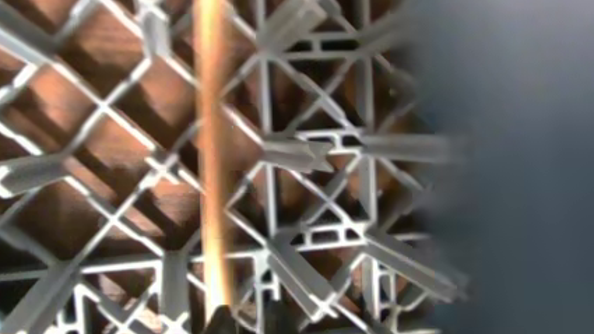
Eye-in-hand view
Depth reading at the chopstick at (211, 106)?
0.221 metres

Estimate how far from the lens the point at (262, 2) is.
0.226 metres

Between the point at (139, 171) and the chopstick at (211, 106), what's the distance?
0.050 metres

